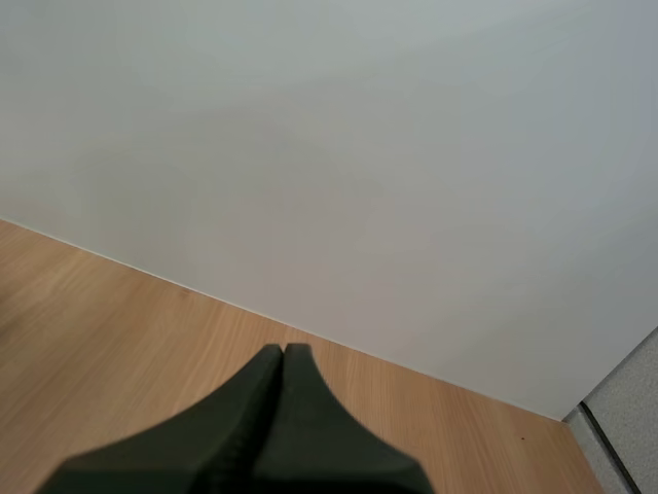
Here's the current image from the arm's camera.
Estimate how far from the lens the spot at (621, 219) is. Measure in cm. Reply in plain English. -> In camera coordinates, the spot at (621, 219) has a depth of 42.1 centimeters.
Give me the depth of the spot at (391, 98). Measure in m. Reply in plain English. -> The camera is separated from the spot at (391, 98) by 0.376 meters.
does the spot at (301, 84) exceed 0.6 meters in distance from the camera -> Nope.
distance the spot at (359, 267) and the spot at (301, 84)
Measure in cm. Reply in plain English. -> In the real scene, the spot at (359, 267) and the spot at (301, 84) are separated by 20.5 centimeters, point to point.
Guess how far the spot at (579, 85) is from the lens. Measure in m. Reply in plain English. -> From the viewpoint of this photo, the spot at (579, 85) is 0.364 meters away.
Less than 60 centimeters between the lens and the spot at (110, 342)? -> Yep.
